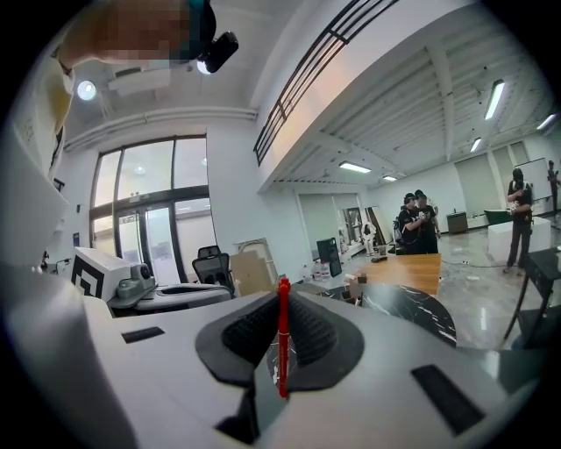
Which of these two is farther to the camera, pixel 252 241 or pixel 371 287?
pixel 252 241

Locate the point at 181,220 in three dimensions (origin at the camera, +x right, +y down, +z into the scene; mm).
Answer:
(-2367, -87, 2701)

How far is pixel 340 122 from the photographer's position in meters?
1.649

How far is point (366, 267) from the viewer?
5.280 ft

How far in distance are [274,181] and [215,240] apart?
2.166 m

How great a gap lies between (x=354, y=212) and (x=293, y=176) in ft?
10.460

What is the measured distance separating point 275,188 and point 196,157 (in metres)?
2.332

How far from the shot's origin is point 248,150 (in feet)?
11.015

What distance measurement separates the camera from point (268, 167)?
2506 mm

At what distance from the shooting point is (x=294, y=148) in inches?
72.05

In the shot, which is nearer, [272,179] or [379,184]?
[272,179]

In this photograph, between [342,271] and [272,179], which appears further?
[342,271]

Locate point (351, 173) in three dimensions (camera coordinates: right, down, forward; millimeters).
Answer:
(2253, -1649, 3841)

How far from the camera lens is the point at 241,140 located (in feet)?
10.848

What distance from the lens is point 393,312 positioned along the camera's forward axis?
436mm

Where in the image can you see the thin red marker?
(282, 338)

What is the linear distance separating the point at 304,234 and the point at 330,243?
2.469ft

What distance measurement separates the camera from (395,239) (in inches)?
74.32
